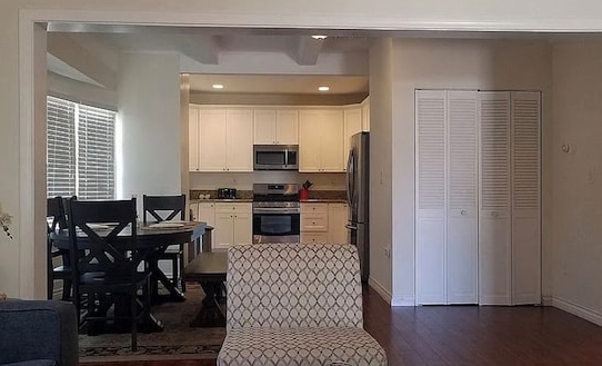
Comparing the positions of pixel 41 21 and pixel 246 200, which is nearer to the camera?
pixel 41 21

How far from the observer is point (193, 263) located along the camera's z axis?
4.20 meters

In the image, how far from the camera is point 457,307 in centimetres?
484

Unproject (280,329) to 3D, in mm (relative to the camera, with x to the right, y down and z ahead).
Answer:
(-100, 714, 2532)

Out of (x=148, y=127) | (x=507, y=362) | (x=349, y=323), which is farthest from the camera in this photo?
(x=148, y=127)

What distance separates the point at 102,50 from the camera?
5.64 metres

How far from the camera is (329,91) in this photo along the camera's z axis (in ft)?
27.4

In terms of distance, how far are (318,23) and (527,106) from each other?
2.92 m

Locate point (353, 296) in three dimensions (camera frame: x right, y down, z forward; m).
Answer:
(0.27, 0.58, 2.67)

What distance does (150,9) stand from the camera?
280 cm

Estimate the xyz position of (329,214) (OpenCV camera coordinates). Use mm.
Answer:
(453, 498, 8346)

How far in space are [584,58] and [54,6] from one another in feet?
13.5

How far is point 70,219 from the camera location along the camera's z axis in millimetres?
3424

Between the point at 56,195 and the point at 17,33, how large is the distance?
2736mm

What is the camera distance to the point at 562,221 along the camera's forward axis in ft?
15.8

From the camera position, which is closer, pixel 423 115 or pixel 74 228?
pixel 74 228

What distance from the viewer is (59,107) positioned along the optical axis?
17.2 ft

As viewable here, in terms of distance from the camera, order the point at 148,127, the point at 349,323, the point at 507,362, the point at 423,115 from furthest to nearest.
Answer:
the point at 148,127 > the point at 423,115 > the point at 507,362 > the point at 349,323

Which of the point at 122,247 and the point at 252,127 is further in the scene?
the point at 252,127

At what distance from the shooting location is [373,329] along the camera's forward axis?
4.10m

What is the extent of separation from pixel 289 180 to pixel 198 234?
4.62 meters

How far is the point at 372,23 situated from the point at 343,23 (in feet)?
0.53

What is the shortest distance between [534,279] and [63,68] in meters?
4.92
